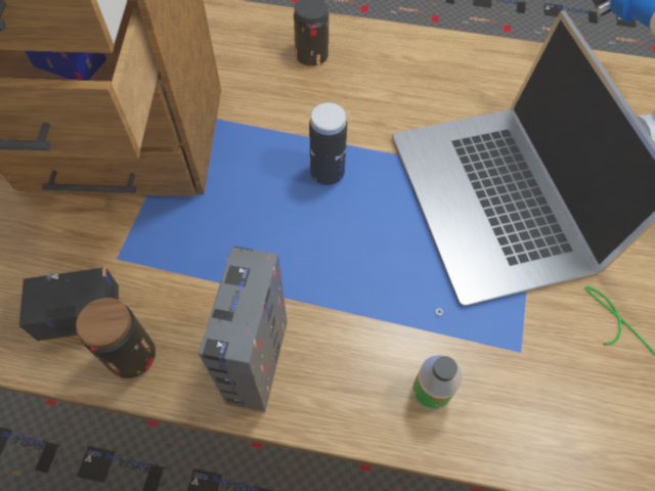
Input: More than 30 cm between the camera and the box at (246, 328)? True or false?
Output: True.
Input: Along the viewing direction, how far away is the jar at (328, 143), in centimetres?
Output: Roughly 92.2 cm.
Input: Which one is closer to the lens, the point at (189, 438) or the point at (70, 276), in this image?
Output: The point at (70, 276).
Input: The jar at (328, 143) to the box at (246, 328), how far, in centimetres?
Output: Roughly 37.5 cm.
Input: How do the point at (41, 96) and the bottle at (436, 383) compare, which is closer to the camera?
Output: The point at (41, 96).
